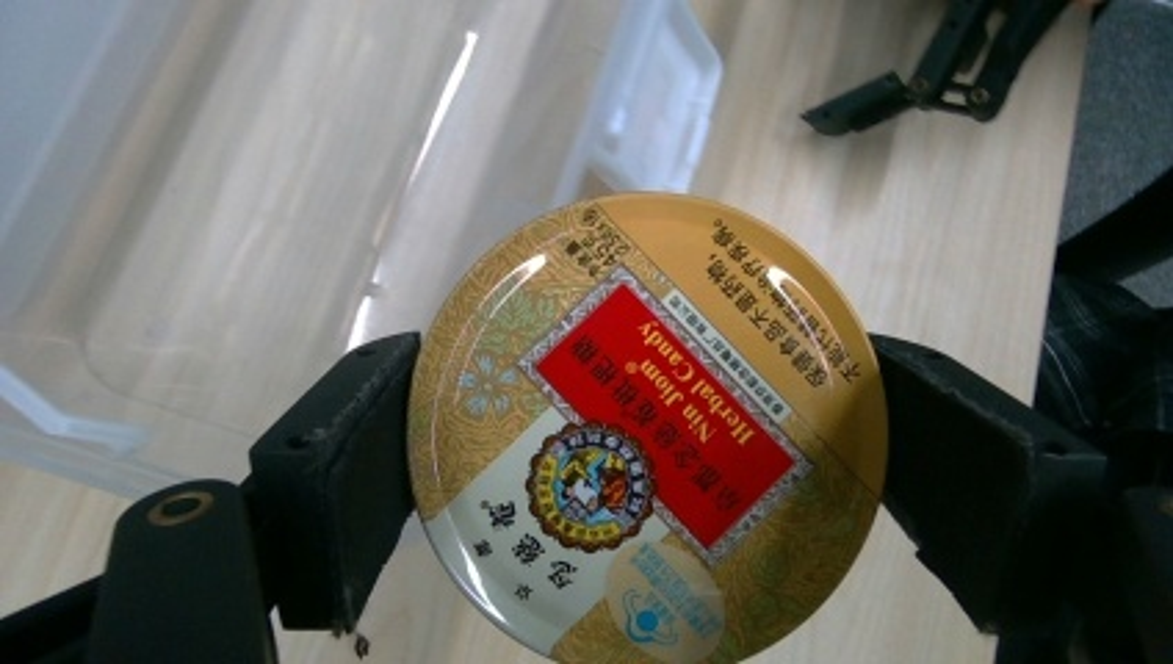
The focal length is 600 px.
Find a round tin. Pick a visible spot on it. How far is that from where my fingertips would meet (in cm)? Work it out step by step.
Where the fingertips would meet: pixel (637, 372), depth ≈ 11.4 cm
Round tin: pixel (648, 424), depth ≈ 8.3 cm
Ahead = object depth − fingertip depth = 8.3 − 11.4 = -3.1 cm
Right of the fingertips ≈ -0.1 cm
Down from the fingertips ≈ 0.5 cm
Distance = √(ahead² + right² + down²) = √((-3.1)² + (-0.1)² + 0.5²) = 3.1 cm
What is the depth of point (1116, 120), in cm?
108.2
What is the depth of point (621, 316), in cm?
8.4
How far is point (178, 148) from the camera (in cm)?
26.4
